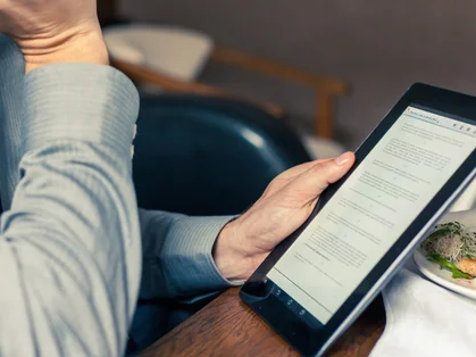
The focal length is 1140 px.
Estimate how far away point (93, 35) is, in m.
0.973
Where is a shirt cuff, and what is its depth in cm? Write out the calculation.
Location: (80, 106)
Opposite edges: (23, 101), (138, 110)
Size in pixels = sqrt((138 - 23)^2 + (110 - 101)^2) = 115 px
Actual size: about 9.5 cm
Distance from the camera = focal length * actual size / size in pixels = 1140 * 9.5 / 115 = 94.2 cm
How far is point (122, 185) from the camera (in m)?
0.929
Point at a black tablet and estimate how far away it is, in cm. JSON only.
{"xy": [375, 214], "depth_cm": 98.4}
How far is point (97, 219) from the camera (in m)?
0.905
